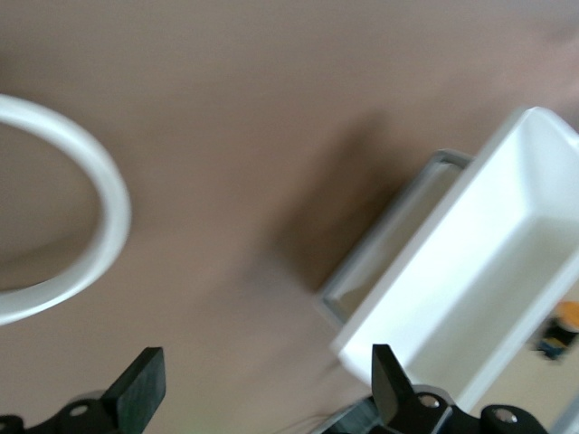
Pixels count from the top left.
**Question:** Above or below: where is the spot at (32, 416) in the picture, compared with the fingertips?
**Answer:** below

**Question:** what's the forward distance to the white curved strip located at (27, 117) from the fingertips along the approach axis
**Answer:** 0.060m

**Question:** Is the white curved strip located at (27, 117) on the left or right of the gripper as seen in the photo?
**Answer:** left

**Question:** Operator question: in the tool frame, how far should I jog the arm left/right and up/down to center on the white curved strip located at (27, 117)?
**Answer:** left by 0.153m, up by 0.121m

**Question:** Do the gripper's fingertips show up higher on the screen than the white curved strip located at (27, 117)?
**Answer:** no

